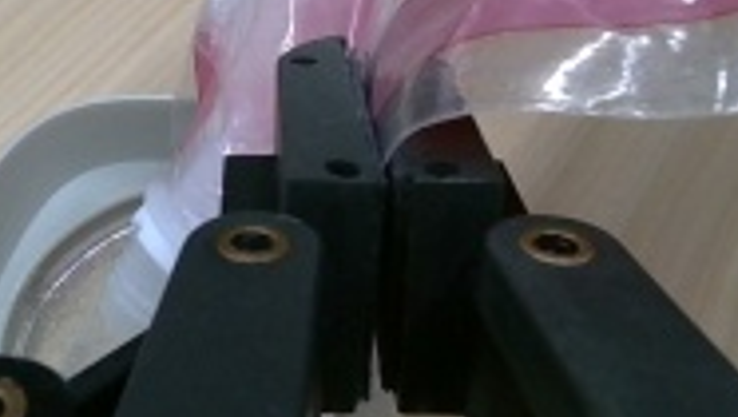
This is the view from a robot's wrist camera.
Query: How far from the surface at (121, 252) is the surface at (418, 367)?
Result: 9.5 cm
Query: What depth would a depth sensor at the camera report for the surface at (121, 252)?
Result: 16.7 cm
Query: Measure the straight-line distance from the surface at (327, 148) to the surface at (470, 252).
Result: 1.8 cm
